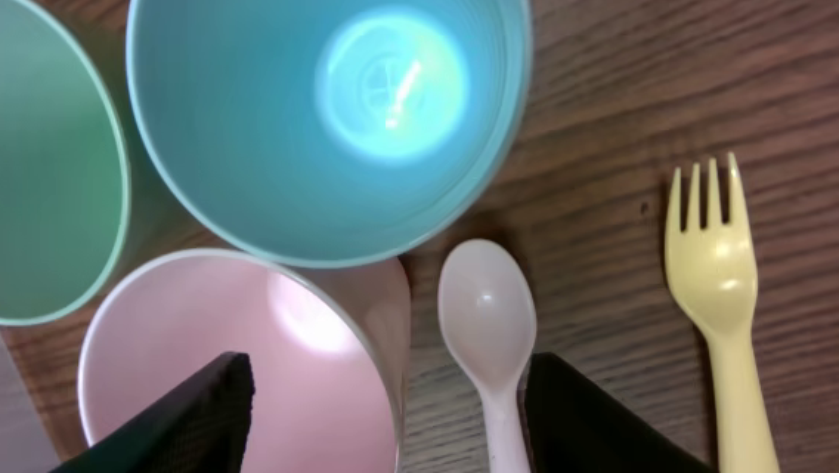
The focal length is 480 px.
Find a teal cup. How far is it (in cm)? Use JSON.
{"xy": [328, 53], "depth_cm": 16.6}
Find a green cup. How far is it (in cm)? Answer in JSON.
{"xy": [46, 207], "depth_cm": 14.3}
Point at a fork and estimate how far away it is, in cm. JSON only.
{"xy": [708, 253], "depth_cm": 15.0}
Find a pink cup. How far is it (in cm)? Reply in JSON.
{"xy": [318, 322], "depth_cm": 18.6}
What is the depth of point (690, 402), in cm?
16.3
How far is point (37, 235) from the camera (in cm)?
13.5
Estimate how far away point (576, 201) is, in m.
0.160
